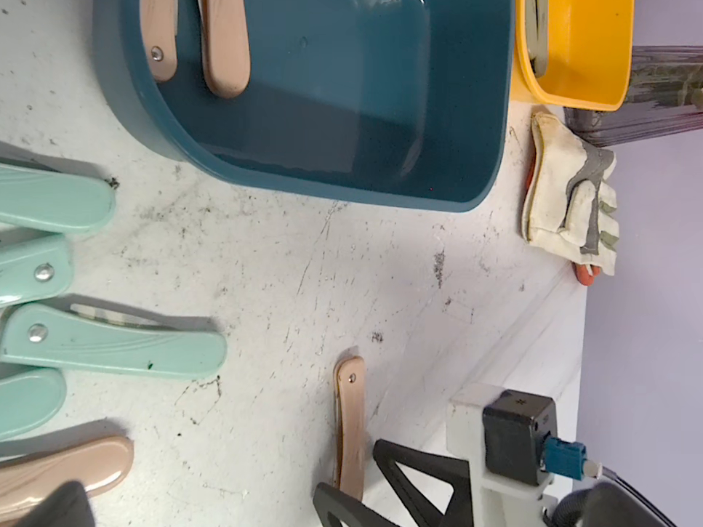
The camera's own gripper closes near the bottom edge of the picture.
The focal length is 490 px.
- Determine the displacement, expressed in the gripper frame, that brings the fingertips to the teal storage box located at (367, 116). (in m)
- 0.015 metres to the right; 0.008 metres up; 0.253 metres forward
